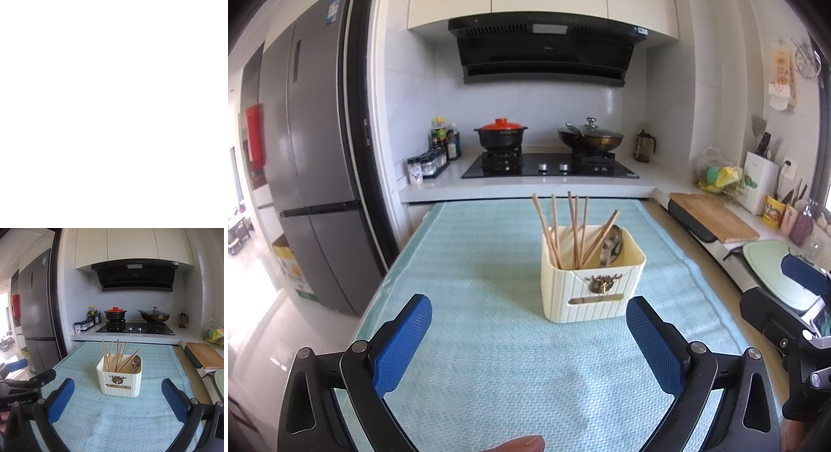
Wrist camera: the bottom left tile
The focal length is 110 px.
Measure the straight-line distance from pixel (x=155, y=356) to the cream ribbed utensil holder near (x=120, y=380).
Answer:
About 15.5 inches.
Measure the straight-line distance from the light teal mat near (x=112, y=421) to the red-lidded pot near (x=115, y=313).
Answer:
About 37.5 inches.
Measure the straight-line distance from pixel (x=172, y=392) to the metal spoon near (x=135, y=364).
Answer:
About 13.9 inches.
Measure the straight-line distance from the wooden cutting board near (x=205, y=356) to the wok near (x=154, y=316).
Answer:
About 23.1 inches.
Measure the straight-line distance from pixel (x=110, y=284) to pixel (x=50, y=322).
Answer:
About 32.1 inches.
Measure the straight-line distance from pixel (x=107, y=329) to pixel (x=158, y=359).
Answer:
About 24.7 inches.
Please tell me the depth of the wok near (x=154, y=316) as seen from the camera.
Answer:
About 35.4 inches.
